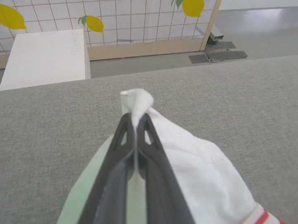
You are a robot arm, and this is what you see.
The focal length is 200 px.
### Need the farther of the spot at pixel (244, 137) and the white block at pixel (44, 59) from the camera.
the white block at pixel (44, 59)

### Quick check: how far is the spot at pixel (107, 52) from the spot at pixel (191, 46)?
approx. 0.338 metres

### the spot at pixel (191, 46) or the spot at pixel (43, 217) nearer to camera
the spot at pixel (43, 217)

